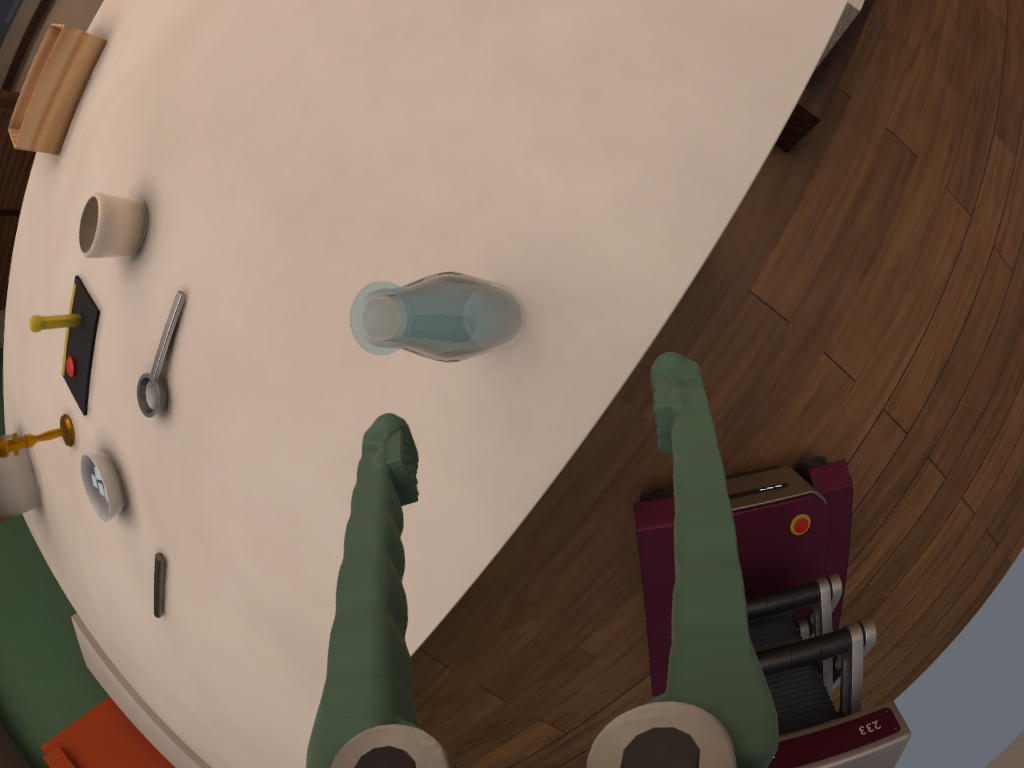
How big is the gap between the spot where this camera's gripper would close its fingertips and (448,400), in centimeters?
16.7

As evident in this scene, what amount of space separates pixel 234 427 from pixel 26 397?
3.122 ft

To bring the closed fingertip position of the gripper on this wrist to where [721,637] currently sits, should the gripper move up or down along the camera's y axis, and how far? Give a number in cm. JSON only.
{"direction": "down", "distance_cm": 2.6}

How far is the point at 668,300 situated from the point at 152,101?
0.71m

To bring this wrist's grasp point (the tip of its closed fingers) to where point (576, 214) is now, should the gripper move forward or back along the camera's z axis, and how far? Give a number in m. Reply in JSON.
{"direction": "forward", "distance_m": 0.116}

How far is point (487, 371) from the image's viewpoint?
0.32m

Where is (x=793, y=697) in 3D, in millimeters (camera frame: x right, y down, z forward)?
(477, 531, 499)

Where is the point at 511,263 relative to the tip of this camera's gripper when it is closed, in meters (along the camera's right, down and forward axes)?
(-0.008, -0.097, 0.131)

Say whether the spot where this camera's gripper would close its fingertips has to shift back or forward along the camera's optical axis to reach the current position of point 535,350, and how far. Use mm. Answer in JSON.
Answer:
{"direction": "forward", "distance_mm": 137}

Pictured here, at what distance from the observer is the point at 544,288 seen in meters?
0.30

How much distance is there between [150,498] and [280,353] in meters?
0.38

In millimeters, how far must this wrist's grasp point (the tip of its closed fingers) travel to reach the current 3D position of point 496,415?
152

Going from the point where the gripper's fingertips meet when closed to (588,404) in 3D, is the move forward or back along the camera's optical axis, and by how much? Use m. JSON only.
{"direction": "forward", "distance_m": 0.134}

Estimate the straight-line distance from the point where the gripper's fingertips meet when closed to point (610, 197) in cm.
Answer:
18.8

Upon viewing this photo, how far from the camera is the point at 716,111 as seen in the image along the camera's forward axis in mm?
252

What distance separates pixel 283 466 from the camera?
381mm

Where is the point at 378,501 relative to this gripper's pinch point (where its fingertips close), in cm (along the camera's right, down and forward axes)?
(-4.5, 2.3, -5.6)

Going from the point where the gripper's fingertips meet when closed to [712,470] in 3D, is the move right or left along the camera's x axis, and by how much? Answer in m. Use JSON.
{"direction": "right", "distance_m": 0.039}

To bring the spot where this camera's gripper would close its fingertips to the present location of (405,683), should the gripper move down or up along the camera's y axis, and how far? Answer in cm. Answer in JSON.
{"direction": "down", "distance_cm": 4.4}

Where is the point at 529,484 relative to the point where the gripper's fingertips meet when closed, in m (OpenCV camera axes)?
(0.006, 0.065, 0.153)
